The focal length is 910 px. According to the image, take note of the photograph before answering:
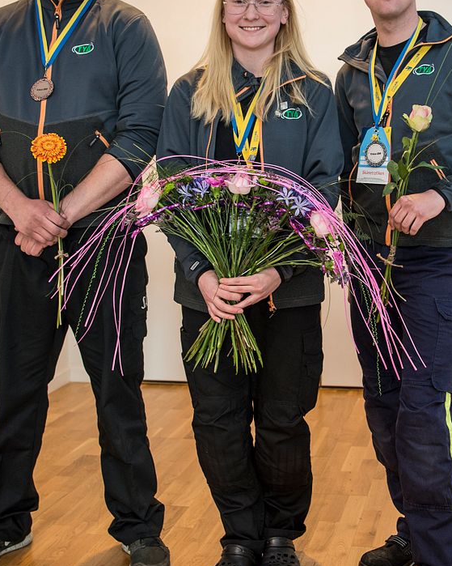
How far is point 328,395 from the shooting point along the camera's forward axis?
5.24m

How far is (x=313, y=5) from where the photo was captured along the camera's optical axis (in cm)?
517

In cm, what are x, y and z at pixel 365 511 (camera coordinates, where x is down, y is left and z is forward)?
(85, -52, 345)

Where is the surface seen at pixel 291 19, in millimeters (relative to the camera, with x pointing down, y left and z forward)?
(-776, -194, 2681)

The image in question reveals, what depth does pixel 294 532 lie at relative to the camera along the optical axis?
2.88m

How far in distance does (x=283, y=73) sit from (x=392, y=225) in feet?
1.77

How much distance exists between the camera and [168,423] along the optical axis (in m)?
4.69

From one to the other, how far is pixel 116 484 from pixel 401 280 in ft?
3.70

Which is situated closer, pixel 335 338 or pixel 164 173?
pixel 164 173

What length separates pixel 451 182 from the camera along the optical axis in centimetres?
255

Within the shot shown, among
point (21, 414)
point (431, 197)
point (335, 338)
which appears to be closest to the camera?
point (431, 197)

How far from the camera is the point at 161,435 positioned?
4485 millimetres

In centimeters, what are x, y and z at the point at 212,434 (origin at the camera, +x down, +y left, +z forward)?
(45, 4, 274)

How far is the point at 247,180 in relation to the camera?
236 cm

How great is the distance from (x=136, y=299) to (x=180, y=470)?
1249mm

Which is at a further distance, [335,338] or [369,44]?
[335,338]

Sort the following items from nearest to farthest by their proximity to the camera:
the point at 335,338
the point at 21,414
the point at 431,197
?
the point at 431,197 < the point at 21,414 < the point at 335,338

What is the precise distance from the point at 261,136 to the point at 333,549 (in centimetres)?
143

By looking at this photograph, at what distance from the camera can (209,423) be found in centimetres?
273

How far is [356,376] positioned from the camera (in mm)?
5385

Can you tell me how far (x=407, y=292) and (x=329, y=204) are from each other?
37cm

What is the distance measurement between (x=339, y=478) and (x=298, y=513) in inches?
38.8
